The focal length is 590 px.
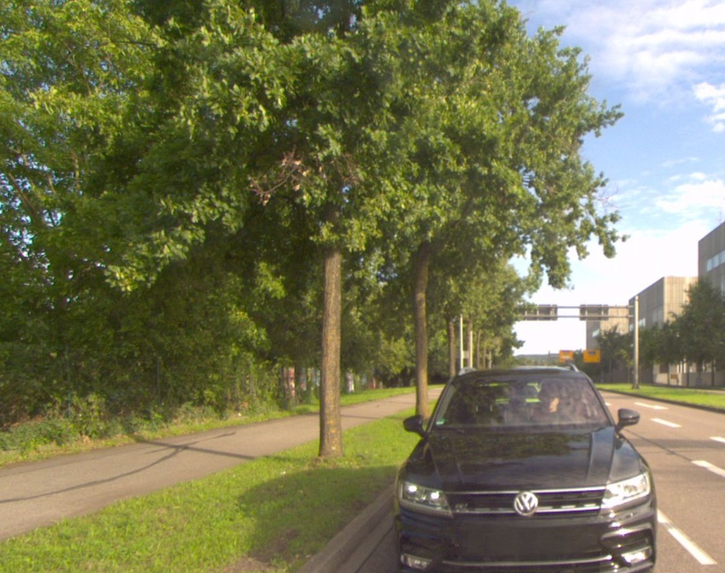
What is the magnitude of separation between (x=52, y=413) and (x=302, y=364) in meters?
13.4

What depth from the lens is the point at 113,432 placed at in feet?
42.7

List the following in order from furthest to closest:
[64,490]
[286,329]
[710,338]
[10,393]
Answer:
[710,338] > [286,329] > [10,393] > [64,490]

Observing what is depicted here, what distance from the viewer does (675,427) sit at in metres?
15.0

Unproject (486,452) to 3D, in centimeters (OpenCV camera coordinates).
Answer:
(97, 130, 440)

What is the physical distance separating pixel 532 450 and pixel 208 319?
13488mm

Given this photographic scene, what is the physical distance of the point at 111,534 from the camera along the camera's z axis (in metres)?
6.33

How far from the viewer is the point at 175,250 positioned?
770 cm

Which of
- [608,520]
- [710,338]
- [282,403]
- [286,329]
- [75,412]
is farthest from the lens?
[710,338]

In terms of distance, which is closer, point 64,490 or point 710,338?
point 64,490

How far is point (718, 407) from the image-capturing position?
761 inches

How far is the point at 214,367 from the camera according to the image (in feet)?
54.9

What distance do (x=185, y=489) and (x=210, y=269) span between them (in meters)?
4.90

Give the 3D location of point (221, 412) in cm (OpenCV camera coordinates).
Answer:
(-357, 347, 1674)

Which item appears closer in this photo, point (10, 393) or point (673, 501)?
point (673, 501)

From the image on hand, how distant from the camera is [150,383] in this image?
15529mm

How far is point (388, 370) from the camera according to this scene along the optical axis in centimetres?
6730

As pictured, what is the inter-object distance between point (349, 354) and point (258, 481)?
2694 centimetres

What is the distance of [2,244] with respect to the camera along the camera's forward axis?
54.6ft

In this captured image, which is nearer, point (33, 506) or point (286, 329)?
point (33, 506)

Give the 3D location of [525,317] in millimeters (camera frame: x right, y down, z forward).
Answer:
(10734, 1965, 37304)

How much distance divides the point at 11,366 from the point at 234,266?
403 centimetres

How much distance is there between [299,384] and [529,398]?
2098cm
